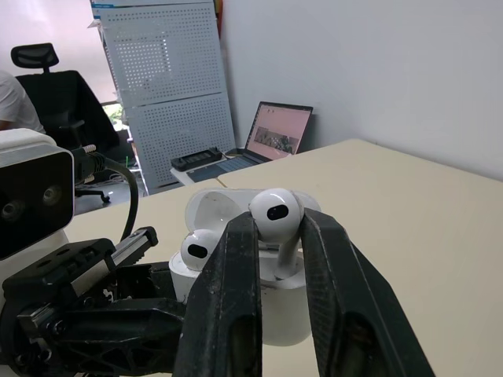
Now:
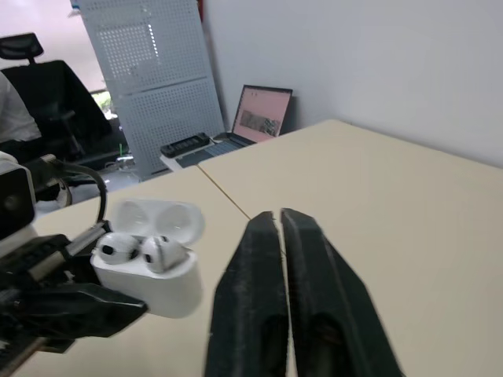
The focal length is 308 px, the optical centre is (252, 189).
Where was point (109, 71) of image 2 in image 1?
[125, 82]
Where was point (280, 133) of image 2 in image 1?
[298, 151]
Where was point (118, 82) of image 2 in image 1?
[132, 92]
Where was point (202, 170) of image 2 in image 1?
[221, 183]
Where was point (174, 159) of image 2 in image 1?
[185, 172]
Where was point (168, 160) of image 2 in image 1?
[179, 173]
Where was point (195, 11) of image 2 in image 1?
[213, 27]
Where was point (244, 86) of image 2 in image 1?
[261, 103]
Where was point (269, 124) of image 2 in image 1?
[286, 142]
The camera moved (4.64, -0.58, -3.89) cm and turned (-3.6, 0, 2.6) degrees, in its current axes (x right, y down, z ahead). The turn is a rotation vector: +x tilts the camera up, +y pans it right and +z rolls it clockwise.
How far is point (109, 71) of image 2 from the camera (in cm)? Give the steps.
In image 1: (125, 82)
Lens distortion: small
Corrected for the turn = (125, 82) rotated by (3.6, 0, -2.6) degrees = (117, 66)
Shift in x = 117 - 109 = 8 px, too small to triangulate
Depth by eye ≈ 137.8 cm
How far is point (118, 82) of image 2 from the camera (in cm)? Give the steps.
In image 1: (132, 92)
Lens distortion: small
Corrected for the turn = (132, 92) rotated by (3.6, 0, -2.6) degrees = (125, 76)
Shift in x = 125 - 118 = 7 px, too small to triangulate
Depth by eye ≈ 140.5 cm
